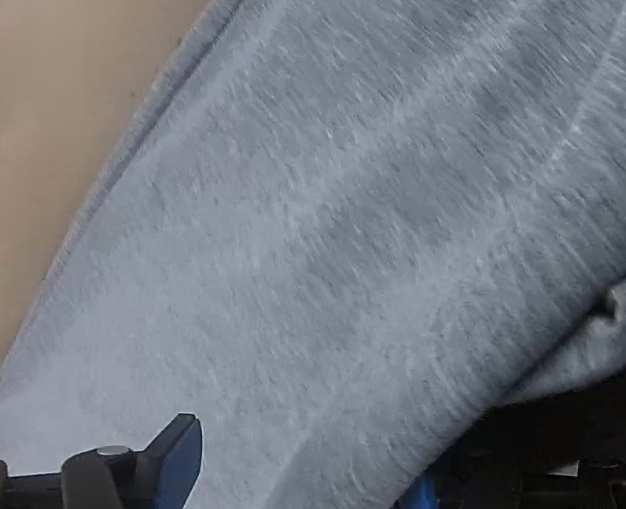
Between pixel (x=49, y=230) and pixel (x=38, y=5), the one that lies farther from the camera is pixel (x=49, y=230).
Behind pixel (x=98, y=500), at a greater camera distance, sits pixel (x=12, y=71), by 13 in.
The offset in depth of pixel (x=81, y=35) relative to pixel (x=484, y=505) is 13 in.
Seen from the camera, pixel (x=84, y=94) lies at a depth of 17 in.
Going straight from pixel (x=84, y=94) to pixel (x=484, y=505) covers 18 in.
The distance separating pixel (x=98, y=500) and pixel (x=12, y=71) is roughly 17 in.
